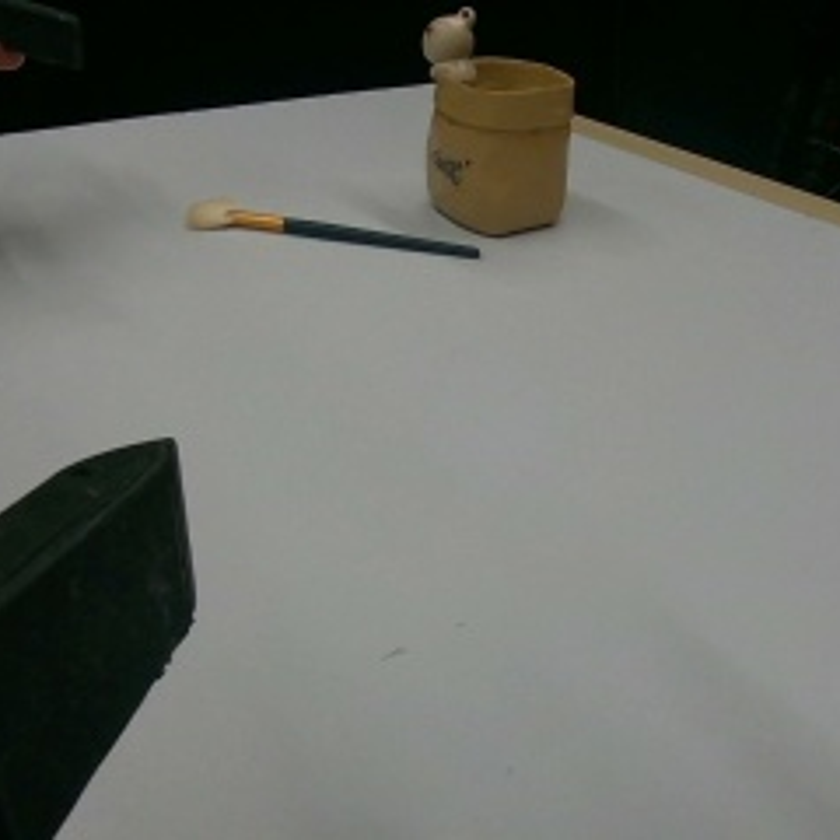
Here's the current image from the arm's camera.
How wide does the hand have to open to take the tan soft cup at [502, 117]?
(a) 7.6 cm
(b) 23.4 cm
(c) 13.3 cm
a
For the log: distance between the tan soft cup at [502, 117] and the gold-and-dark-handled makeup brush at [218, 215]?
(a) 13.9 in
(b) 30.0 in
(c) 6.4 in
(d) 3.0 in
c
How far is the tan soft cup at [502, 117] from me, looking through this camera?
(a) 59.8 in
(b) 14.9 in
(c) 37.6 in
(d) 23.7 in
b
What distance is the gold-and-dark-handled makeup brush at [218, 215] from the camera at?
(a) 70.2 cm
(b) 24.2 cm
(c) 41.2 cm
c
